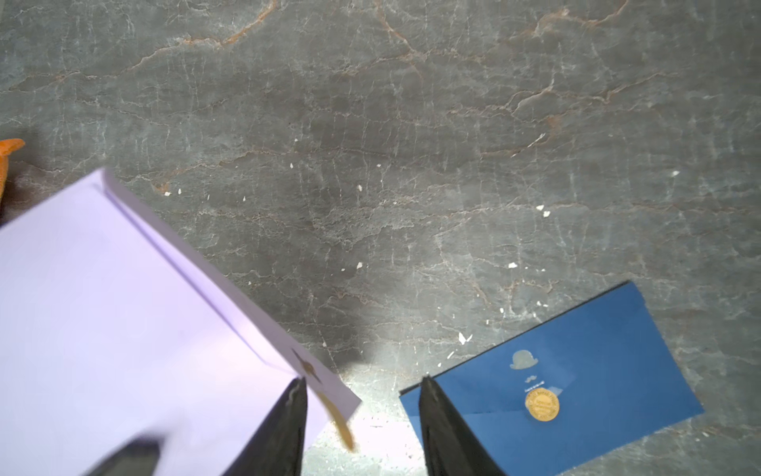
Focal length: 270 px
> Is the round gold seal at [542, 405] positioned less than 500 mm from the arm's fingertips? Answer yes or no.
yes
